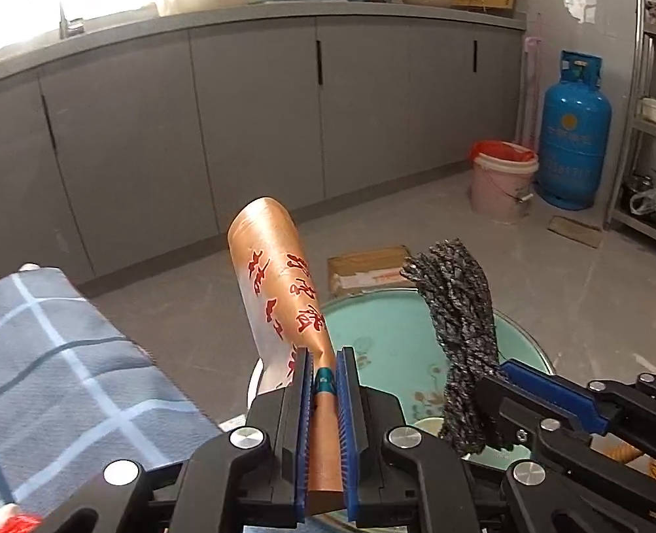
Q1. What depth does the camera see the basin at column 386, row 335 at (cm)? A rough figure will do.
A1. 37 cm.

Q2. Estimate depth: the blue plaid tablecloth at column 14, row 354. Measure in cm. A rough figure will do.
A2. 28 cm.

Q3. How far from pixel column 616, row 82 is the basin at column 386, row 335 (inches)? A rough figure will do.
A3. 68 in.

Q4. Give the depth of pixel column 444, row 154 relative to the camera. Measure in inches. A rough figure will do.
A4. 67 in.

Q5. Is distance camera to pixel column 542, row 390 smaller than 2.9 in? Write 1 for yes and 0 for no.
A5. 0

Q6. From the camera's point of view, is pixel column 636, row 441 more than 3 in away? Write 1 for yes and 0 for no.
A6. 1

